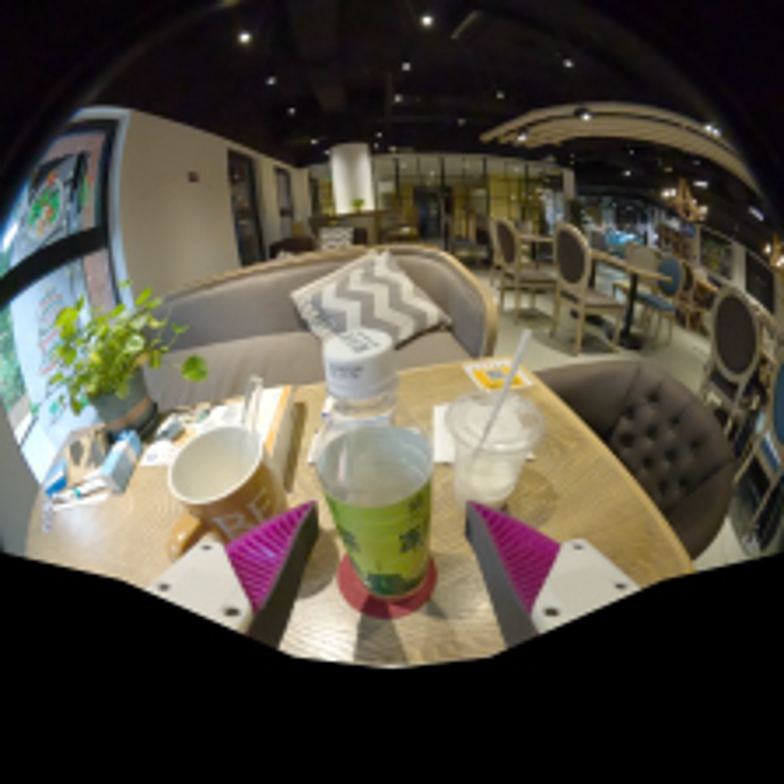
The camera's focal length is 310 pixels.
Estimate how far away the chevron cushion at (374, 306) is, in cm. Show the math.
Real size ≈ 41.5 cm
Edges: (320, 335), (413, 286)
Apparent size = √((413 − 320)² + (335 − 286)²) = 105 px
Depth = focal length × real size / apparent size = 310 × 41.5 / 105 = 122.5 cm
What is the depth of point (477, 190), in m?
4.859
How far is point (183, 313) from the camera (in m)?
1.226
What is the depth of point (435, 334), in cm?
119.0
